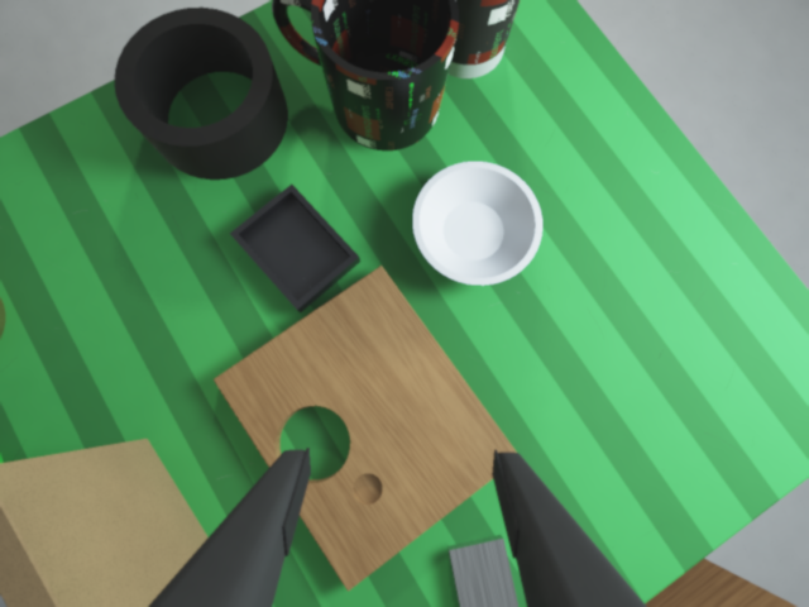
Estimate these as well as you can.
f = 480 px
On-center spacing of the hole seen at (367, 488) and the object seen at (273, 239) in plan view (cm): 17
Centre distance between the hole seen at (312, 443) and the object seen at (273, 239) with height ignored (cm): 13
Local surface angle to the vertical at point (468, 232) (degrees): 90
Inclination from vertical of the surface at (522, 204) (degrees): 43
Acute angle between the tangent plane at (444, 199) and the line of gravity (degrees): 45
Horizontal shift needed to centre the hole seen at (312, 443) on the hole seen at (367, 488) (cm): 4
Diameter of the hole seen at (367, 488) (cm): 2
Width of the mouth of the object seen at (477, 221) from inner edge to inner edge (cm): 8
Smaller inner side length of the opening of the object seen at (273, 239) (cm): 5
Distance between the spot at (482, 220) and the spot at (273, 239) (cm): 15
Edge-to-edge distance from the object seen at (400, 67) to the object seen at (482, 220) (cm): 4
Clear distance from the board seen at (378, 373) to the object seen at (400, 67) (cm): 9
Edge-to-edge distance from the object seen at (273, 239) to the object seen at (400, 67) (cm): 6
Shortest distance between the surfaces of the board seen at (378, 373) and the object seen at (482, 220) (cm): 3
